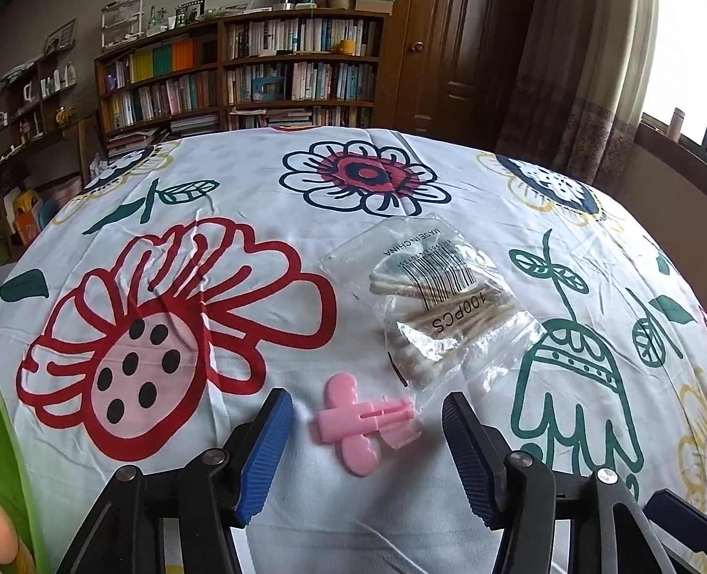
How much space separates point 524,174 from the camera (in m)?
0.33

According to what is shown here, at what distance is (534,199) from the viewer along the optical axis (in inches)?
11.30

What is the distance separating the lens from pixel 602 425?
115 mm

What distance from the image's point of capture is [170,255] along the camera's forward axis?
0.579ft

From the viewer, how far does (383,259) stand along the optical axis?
0.14m

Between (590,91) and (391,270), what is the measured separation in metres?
1.62

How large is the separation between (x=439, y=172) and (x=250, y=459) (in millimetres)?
295

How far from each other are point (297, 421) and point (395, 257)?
0.272ft

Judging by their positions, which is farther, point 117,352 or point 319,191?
point 319,191

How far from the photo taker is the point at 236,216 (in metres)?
0.21

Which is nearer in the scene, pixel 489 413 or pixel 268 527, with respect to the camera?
pixel 268 527

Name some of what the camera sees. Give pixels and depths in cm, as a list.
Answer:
- floral cloth (273, 183): 24.7 cm
- pink clip (362, 428): 11.4 cm

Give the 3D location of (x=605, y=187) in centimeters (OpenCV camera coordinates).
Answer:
(112.5, -48.7, 103.3)

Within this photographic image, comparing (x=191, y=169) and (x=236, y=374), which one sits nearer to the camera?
(x=236, y=374)

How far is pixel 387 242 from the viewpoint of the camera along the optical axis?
0.488 ft

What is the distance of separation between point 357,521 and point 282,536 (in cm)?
2.8

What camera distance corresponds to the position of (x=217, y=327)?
0.14m

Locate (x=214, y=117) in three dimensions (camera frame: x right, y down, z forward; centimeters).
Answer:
(-73.6, -91.1, 138.1)
